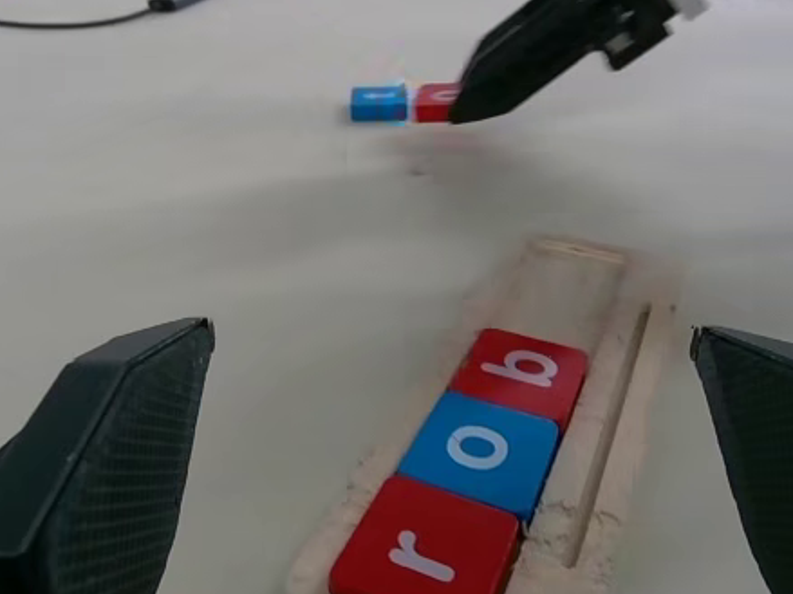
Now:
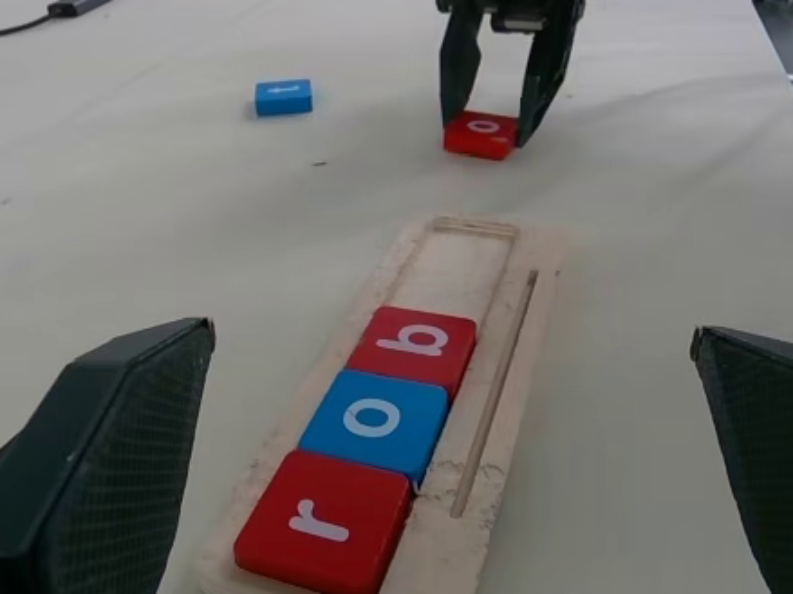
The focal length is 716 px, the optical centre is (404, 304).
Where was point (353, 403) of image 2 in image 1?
[457, 429]
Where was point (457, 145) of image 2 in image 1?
moved
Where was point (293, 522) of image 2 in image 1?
[393, 555]
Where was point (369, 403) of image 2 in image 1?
[474, 431]
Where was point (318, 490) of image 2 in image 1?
[420, 521]
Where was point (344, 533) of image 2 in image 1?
[448, 572]
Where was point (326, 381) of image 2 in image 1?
[426, 403]
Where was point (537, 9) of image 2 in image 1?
moved
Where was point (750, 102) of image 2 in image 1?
out of view
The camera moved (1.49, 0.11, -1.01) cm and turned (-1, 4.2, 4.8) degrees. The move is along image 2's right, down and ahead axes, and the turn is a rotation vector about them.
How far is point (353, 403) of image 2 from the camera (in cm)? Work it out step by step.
Match in image 1: (457, 429)
Lens distortion: small
Corrected for the turn = (457, 429) rotated by (1, -4.2, -4.8) degrees = (414, 413)
Shift in x = 414 - 353 = 61 px
Pixels from centre = 414 - 404 = 10 px
Depth = (focal length * move right - pixels from centre * move ahead) / shift = (716 * 1.49 - 10 * (-1.01)) / 61 = (1066.84 - (-10.1)) / 61 = 1076.94 / 61 = 17.7 cm
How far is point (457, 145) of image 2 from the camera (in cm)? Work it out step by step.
Match in image 1: it moved, so can't triangulate
Depth by eye: about 31.8 cm
